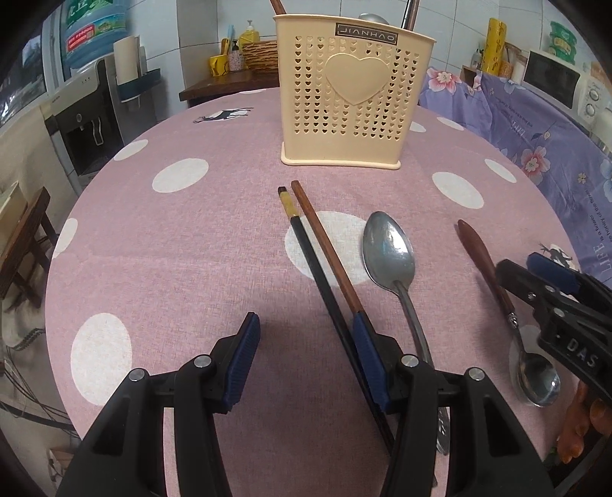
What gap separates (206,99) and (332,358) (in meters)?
0.91

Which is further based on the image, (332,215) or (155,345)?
(332,215)

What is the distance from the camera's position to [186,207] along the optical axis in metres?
0.19

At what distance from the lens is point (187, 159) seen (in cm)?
24.6

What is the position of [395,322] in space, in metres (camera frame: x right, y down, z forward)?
(0.053, 0.040, 0.130)

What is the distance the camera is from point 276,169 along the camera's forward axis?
225 millimetres

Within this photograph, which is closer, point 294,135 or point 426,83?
point 294,135

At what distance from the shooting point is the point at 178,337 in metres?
0.12

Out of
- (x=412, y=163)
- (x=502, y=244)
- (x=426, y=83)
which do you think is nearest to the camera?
(x=502, y=244)

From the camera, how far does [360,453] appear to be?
0.276ft

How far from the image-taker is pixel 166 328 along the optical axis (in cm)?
12.1

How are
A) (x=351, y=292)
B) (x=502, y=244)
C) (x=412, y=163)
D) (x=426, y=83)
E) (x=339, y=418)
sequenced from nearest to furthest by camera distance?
1. (x=339, y=418)
2. (x=351, y=292)
3. (x=502, y=244)
4. (x=412, y=163)
5. (x=426, y=83)

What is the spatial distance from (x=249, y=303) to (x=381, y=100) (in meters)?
0.20

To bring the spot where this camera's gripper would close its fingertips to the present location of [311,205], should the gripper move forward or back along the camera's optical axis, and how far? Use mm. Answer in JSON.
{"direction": "forward", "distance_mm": 56}

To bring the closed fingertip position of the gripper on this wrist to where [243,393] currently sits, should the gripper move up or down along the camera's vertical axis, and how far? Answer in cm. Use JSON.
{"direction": "down", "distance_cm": 3.6}

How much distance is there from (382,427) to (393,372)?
0.05 meters

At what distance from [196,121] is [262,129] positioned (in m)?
0.16

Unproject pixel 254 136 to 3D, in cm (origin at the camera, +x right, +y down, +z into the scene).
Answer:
(-7.0, -16.0, 27.9)

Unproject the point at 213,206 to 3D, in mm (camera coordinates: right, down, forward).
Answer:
(-81, -44, 190)

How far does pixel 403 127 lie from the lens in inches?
7.71

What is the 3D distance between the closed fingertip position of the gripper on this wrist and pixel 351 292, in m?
0.03

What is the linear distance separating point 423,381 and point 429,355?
66mm

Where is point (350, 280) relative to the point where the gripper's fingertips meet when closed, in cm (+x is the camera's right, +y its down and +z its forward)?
(2.8, -2.0, 1.8)

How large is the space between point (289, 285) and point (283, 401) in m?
0.07

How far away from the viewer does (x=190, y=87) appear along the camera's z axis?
63.2cm

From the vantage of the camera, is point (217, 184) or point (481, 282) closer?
point (481, 282)

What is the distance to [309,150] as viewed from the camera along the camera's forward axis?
0.22 m
